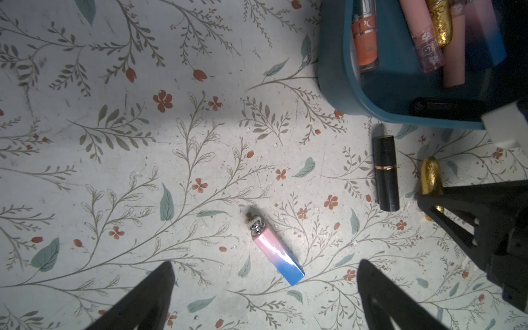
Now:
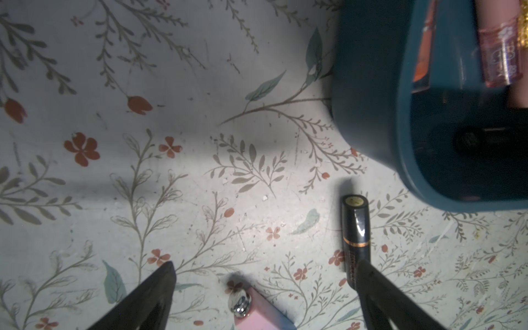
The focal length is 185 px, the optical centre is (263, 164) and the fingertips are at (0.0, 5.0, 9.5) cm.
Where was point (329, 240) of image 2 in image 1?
[323, 185]
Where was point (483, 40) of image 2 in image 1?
[415, 42]
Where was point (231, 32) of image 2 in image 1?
[256, 34]
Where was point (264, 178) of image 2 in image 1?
[275, 130]
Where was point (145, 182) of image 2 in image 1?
[197, 126]
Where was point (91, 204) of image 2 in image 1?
[162, 138]
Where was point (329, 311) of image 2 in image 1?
[327, 254]
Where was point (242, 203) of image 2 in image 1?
[259, 148]
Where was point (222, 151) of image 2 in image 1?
[248, 109]
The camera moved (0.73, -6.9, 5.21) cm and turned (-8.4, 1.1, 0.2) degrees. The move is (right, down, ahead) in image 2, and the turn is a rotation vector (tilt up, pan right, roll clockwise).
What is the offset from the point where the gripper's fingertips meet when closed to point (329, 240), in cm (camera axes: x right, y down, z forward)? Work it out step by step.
In image 1: (323, 185)
Lens distortion: small
Without the rotation = (323, 185) rotated by (8.4, -1.1, -0.2) degrees = (319, 158)
Parallax in y = 158 - 240 = -82 px
Pixels from centre = 158 - 164 = -6 px
Depth = (focal length · move down - pixels from centre · move ahead) / parallax = (185 · (-6.9) - (-6) · 5.21) / (-82) = (-1276.5 - (-31.26)) / (-82) = -1245.24 / (-82) = 15.2 cm
Right of the camera ≈ 5.4 cm
Down from the camera ≈ 5.8 cm
Offset = (right, down, depth) - fingertips = (5.4, 5.8, 15.2) - (0.0, 5.0, 9.5) = (5.4, 0.8, 5.7) cm
Between the fingers? no
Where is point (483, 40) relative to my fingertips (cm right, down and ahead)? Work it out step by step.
In image 1: (415, 42)
Lens distortion: small
Without the rotation = (415, 42) rotated by (8.4, -1.1, -0.2) degrees = (426, 1)
Parallax in x = 426 - 483 = -57 px
Pixels from centre = 426 - 263 = 163 px
Depth = (focal length · move right - pixels from centre · move ahead) / parallax = (185 · 0.73 - 163 · 5.21) / (-57) = (135.05 - 849.23) / (-57) = -714.18 / (-57) = 12.5 cm
Right of the camera ≈ 14.9 cm
Down from the camera ≈ -7.9 cm
Offset = (right, down, depth) - fingertips = (14.9, -7.9, 12.5) - (0.0, 5.0, 9.5) = (14.9, -12.9, 3.0) cm
Between the fingers? no
